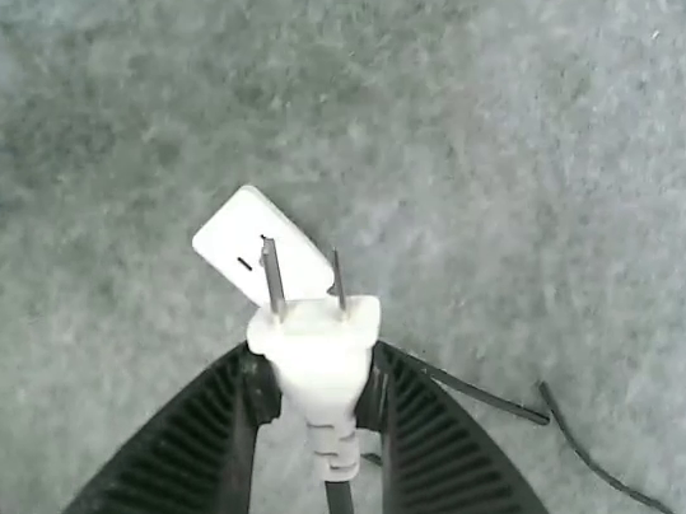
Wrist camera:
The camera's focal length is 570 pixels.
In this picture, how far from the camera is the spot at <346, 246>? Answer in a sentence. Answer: Measured from the camera, the spot at <346, 246> is 9.3 inches away.
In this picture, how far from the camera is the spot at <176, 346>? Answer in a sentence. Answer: Measured from the camera, the spot at <176, 346> is 9.4 inches away.
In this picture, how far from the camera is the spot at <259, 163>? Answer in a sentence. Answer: Measured from the camera, the spot at <259, 163> is 8.7 inches away.
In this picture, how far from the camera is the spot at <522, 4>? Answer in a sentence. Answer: Measured from the camera, the spot at <522, 4> is 8.6 inches away.
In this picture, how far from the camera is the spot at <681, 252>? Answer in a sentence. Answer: Measured from the camera, the spot at <681, 252> is 10.2 inches away.
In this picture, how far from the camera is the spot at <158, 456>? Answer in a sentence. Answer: Measured from the camera, the spot at <158, 456> is 3.5 inches away.
